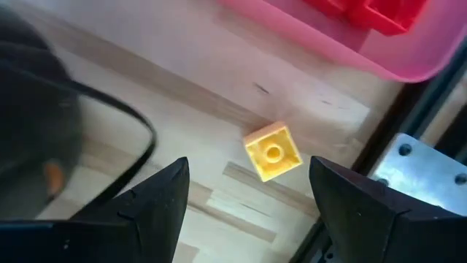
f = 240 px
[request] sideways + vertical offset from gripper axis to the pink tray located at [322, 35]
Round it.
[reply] Shift 3 centimetres to the right and 6 centimetres up.
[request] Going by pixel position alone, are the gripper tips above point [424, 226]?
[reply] Yes.
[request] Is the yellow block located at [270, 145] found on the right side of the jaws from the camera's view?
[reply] Yes.
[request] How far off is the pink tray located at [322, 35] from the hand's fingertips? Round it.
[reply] I'd put it at 7 centimetres.
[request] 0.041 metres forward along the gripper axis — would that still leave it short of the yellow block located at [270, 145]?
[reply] Yes.
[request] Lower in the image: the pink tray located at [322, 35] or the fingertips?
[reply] In the image, the fingertips appear lower than the pink tray located at [322, 35].
